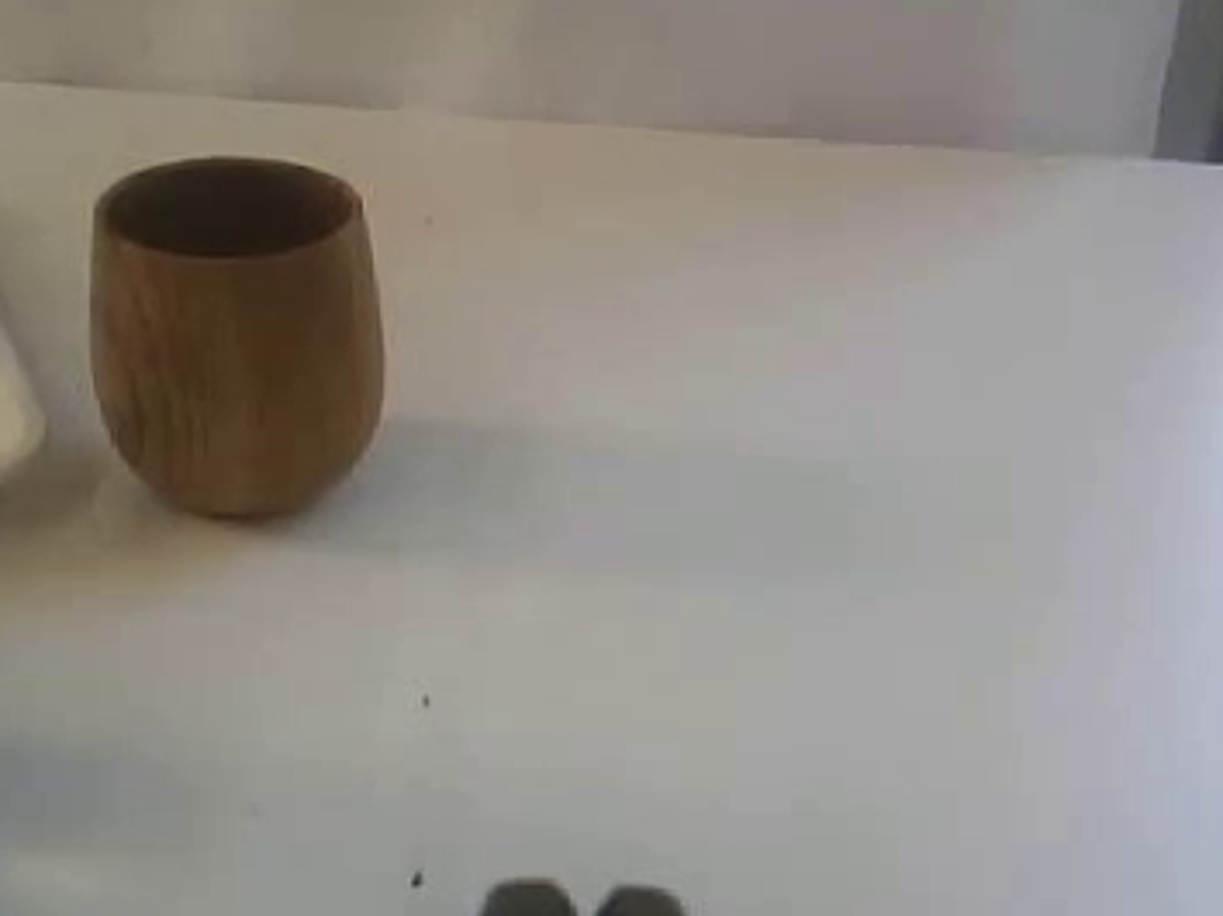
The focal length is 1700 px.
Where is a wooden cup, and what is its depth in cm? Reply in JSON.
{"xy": [236, 281], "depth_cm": 41.2}
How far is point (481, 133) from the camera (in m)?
0.713
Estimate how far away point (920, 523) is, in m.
0.478
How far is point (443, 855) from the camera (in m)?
0.362
